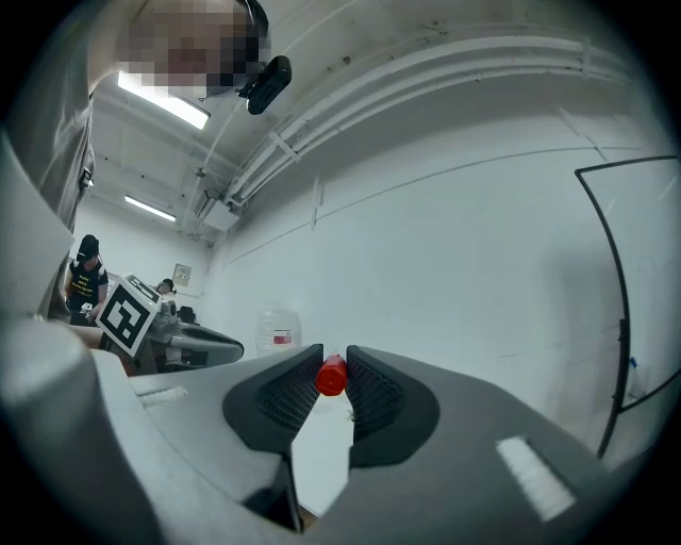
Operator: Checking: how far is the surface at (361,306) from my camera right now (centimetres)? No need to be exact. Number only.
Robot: 95
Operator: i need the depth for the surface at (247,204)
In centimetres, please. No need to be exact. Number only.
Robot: 248
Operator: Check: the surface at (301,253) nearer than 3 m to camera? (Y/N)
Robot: Y
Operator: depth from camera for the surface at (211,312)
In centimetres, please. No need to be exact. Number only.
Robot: 270
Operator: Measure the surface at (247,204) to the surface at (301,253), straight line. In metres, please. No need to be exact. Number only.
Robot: 1.96
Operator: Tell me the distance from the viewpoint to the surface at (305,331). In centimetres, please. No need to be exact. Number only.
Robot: 114
